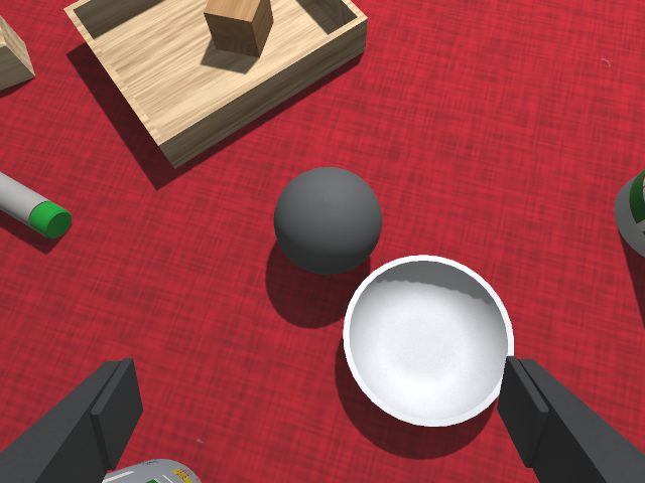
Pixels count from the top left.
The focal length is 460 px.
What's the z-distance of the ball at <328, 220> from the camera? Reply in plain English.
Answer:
Somewhere near 8.5 in.
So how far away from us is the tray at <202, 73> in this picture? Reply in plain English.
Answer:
Around 12.1 in.
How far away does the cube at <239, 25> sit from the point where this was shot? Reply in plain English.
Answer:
The depth is 11.3 in.
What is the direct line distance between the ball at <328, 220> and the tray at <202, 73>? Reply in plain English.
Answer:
Best guess: 6.3 in.
